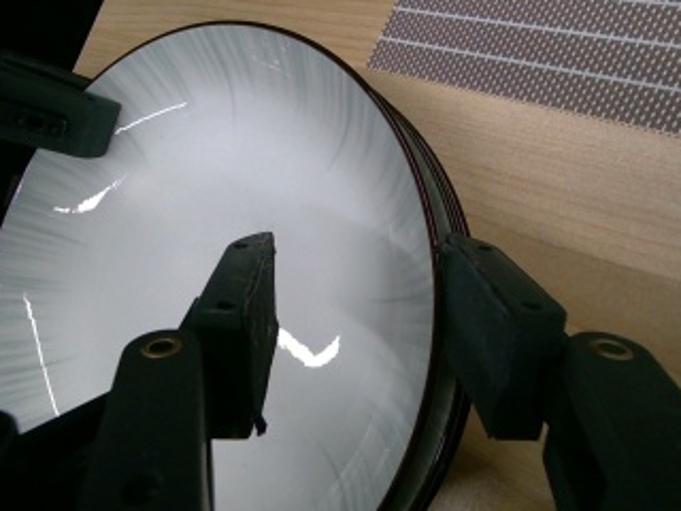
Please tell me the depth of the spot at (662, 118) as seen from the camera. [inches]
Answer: 5.3 inches
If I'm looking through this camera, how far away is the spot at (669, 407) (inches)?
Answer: 2.3 inches
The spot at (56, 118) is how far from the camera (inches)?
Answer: 7.0 inches
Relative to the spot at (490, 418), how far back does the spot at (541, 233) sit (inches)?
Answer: 2.6 inches
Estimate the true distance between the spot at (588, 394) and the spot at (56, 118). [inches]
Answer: 7.9 inches
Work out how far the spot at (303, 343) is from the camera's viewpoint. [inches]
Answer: 6.1 inches
